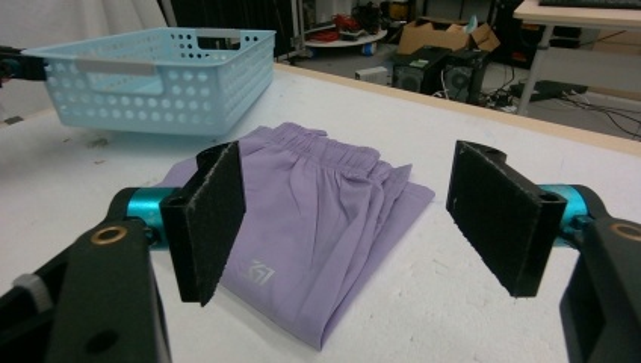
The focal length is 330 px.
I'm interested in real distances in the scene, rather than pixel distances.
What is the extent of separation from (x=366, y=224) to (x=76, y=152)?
0.389 meters

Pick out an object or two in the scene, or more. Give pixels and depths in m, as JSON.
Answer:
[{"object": "basket", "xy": [159, 83], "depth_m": 0.349}, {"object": "garment", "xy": [303, 227], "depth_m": 0.274}]

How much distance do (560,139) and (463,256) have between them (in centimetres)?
24.5

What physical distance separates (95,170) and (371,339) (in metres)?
0.361

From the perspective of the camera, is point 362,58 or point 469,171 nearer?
point 469,171

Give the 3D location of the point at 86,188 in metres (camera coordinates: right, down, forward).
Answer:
(-0.253, 0.008, 0.354)

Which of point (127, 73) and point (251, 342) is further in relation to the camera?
point (127, 73)

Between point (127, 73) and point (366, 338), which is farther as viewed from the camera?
point (127, 73)

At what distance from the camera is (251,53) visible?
0.436 m

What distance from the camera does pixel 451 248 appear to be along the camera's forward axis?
26.4cm

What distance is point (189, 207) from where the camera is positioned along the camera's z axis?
2.88 inches

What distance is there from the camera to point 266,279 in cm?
22.7

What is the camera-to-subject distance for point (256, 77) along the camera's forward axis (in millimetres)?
479

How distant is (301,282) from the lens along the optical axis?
0.228 metres

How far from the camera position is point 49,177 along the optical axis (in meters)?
0.373

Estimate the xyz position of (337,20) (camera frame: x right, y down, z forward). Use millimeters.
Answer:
(153, -1376, 2806)

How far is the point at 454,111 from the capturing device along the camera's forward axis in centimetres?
46.1
